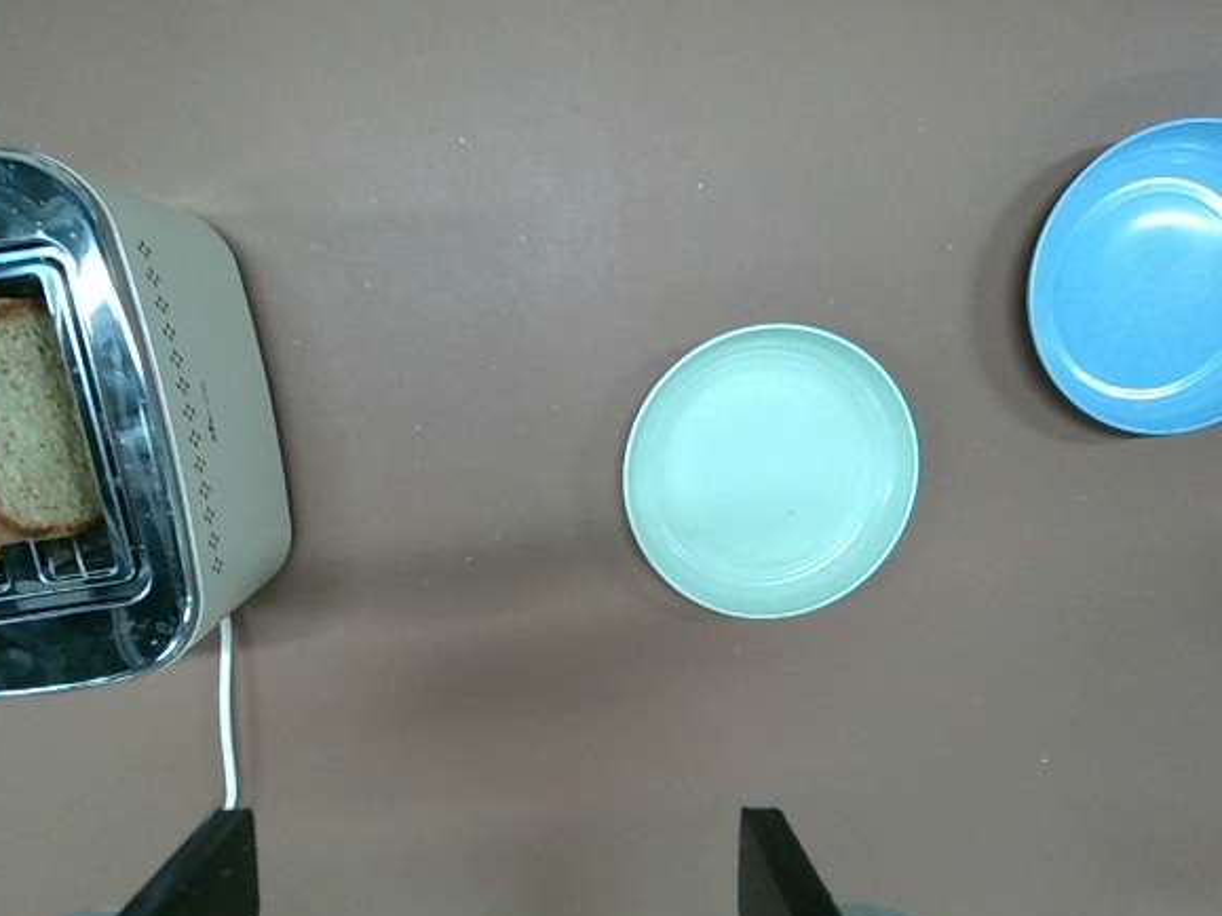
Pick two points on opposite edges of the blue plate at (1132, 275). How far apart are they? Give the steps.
Real size ≈ 18.4 cm
Opposite edges: (1123, 140), (1123, 431)
Apparent size = 431 - 140 = 291 px
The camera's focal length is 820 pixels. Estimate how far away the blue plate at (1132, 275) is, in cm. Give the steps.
Depth = focal length * real size / apparent size = 820 * 18.4 / 291 = 51.8 cm
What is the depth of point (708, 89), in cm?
51.8
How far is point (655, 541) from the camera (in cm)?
55.9
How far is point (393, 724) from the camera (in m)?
0.597
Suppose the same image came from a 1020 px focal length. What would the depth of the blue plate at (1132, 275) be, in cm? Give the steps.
Depth = focal length * real size / apparent size = 1020 * 18.4 / 291 = 64.5 cm
